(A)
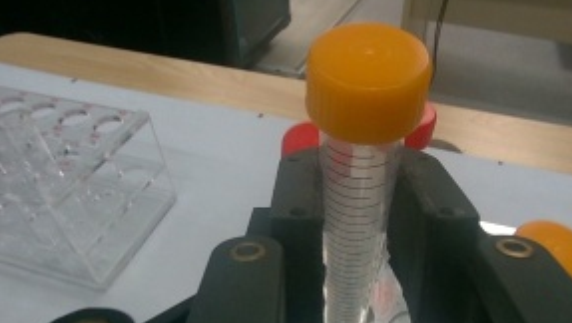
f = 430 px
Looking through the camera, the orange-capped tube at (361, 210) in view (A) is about 83 mm away.
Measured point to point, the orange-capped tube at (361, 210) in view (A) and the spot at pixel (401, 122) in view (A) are 24 mm apart.
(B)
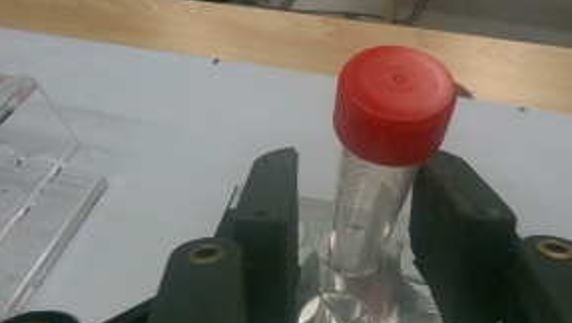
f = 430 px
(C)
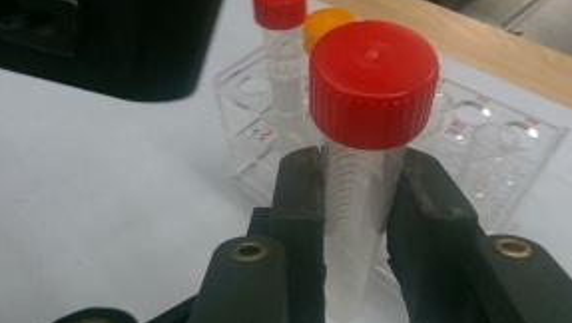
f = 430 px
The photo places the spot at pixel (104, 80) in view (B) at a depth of 306 mm.
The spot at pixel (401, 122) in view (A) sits 65 mm from the camera.
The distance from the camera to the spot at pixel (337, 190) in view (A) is 81 mm.
